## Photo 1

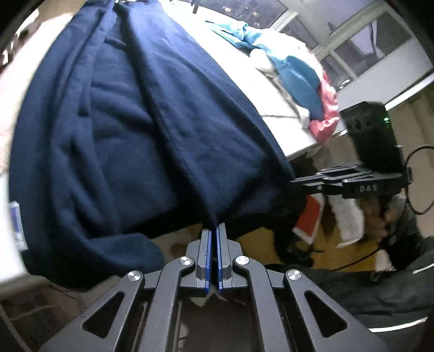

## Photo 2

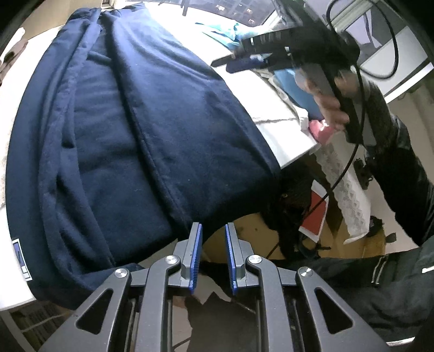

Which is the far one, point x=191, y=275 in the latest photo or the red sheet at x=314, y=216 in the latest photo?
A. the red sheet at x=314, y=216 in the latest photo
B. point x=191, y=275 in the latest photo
A.
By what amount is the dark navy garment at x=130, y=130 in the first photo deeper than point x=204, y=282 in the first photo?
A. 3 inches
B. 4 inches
A.
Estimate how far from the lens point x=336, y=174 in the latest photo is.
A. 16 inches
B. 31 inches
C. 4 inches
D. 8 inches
B.
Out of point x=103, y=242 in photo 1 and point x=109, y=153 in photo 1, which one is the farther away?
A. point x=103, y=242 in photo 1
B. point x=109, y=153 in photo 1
B.
